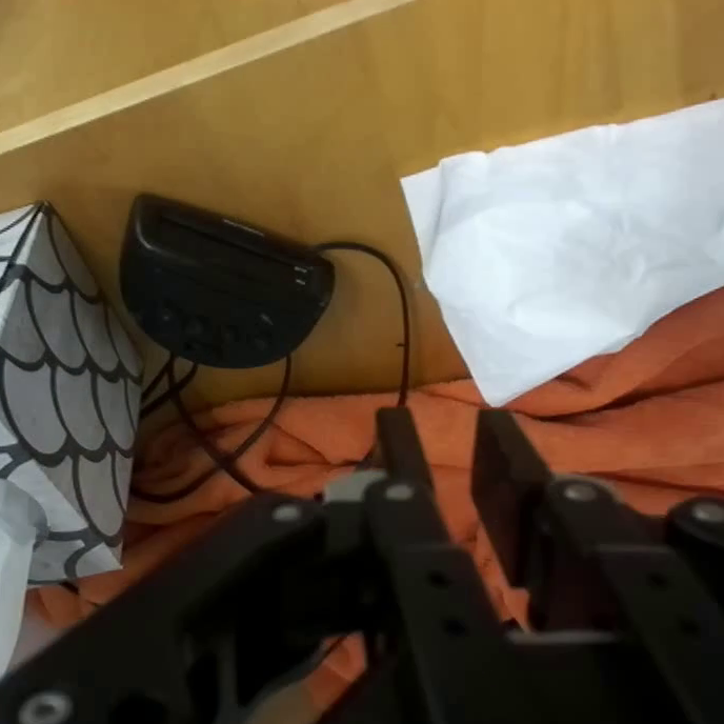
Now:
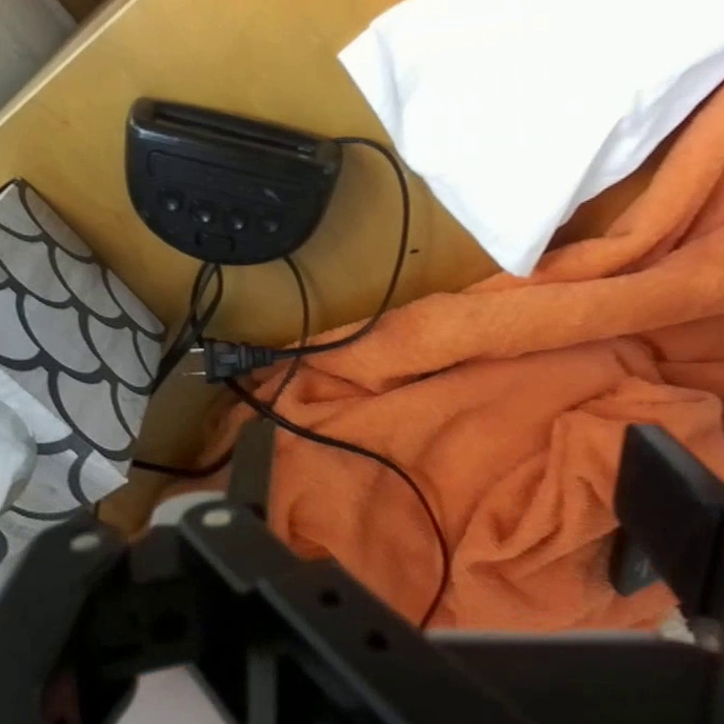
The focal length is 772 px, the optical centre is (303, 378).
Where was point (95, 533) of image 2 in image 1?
on the gripper
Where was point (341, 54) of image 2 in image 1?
[404, 180]
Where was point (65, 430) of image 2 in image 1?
[82, 524]
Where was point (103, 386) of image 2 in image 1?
[107, 461]
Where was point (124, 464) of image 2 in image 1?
[118, 545]
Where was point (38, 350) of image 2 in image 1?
[65, 436]
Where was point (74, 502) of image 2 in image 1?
[66, 574]
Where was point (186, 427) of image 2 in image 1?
hidden
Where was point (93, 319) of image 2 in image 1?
[99, 378]
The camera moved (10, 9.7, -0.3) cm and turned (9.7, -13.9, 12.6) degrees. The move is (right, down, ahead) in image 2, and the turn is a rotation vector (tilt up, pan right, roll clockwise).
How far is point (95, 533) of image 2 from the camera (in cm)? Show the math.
In image 1: it moves with the camera, so can't triangulate
Estimated depth ≈ 11.3 cm
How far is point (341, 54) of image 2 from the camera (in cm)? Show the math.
In image 1: (404, 180)
Lens distortion: small
Without the rotation = (404, 180) rotated by (-9.7, 13.9, -12.6) degrees = (563, 269)
Disparity in x = 563 − 341 = 222 px
Pixels from centre = 563 − 303 = 260 px
Depth = (focal length × move right − pixels from centre × move ahead) / disparity = (772 × 10 − 260 × (-0.3)) / 222 = (7720 − (-78)) / 222 = 7798 / 222 = 35.1 cm
